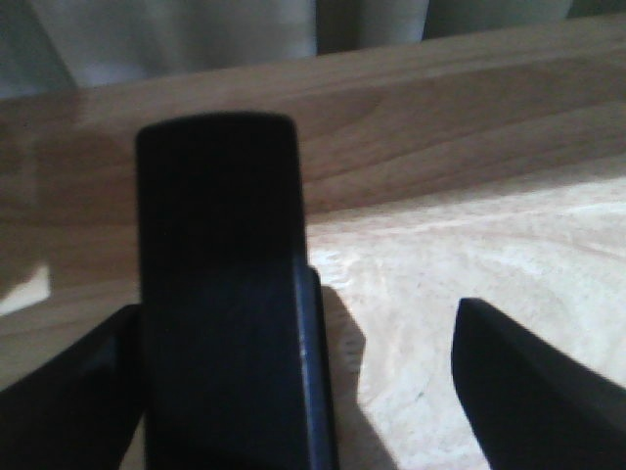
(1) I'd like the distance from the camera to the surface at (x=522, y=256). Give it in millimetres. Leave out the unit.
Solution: 173
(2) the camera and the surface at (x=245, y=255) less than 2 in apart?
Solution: Nope.
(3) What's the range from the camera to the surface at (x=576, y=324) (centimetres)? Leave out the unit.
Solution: 16.0
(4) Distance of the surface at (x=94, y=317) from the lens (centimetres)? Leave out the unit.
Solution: 16.9
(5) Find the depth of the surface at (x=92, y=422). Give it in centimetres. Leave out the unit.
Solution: 8.8
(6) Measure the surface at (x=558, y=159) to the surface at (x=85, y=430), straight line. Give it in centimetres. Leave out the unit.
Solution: 18.8
